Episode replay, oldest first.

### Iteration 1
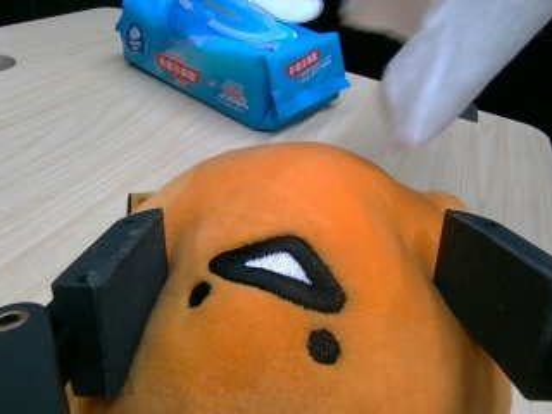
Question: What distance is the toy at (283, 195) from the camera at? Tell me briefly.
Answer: Around 3.7 in.

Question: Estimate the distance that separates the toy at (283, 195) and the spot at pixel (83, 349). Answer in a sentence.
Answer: They're about 2.1 in apart.

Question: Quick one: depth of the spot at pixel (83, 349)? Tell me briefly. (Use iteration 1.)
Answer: Estimated at 2.6 in.


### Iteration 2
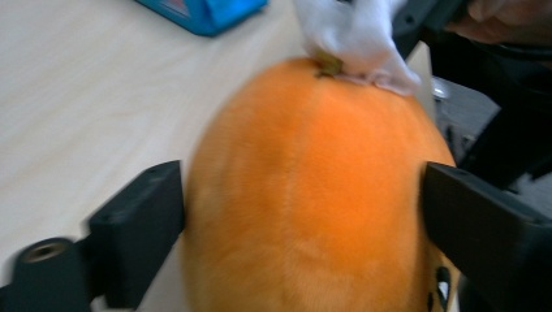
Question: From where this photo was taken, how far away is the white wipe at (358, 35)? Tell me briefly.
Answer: Somewhere near 3.7 in.


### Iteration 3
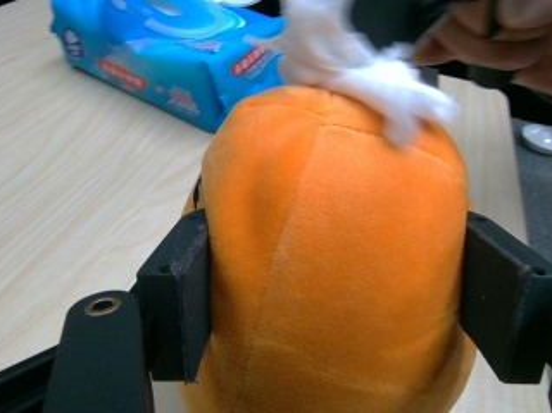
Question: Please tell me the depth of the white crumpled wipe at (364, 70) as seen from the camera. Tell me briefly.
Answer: Somewhere near 3.2 in.

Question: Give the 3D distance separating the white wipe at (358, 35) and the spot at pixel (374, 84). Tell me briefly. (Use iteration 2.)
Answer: Around 0.8 in.

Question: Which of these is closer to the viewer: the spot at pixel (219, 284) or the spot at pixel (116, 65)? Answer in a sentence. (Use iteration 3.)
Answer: The spot at pixel (219, 284) is nearer.


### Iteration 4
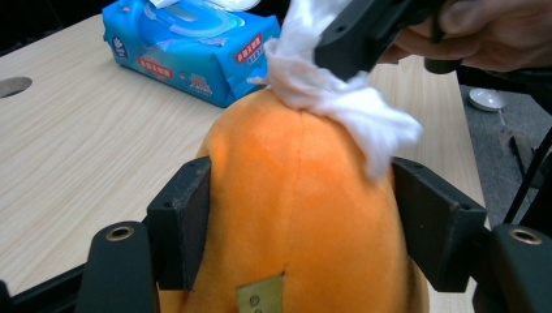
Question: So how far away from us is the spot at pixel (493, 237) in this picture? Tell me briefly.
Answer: Approximately 2.5 in.

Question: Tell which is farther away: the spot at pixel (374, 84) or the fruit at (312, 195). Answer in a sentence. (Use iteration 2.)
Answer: The spot at pixel (374, 84) is the more distant one.

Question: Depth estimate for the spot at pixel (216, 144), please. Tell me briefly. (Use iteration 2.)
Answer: Somewhere near 3.5 in.

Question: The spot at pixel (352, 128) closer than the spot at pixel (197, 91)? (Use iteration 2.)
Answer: Yep.

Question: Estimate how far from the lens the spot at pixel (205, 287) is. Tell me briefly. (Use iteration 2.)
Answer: About 3.2 in.

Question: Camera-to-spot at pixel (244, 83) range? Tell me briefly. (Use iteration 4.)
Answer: Roughly 11.7 in from the viewpoint.

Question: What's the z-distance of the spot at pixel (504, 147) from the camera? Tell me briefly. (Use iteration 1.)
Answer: Around 14.1 in.

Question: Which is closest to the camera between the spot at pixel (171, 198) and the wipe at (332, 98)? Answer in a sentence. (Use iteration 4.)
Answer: I'd say the spot at pixel (171, 198).

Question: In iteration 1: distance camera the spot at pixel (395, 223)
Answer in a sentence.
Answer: The spot at pixel (395, 223) sits about 4.1 in away.

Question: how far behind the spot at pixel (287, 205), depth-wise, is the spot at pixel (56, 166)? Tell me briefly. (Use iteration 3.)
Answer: Something like 8.1 in.

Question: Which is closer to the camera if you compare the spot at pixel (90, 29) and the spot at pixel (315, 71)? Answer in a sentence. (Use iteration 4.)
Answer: It looks like the spot at pixel (315, 71) is nearer.

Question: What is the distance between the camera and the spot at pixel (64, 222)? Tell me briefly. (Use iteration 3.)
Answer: 9.6 in or so.

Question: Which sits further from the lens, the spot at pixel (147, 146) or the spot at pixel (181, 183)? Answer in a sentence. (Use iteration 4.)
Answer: That would be the spot at pixel (147, 146).

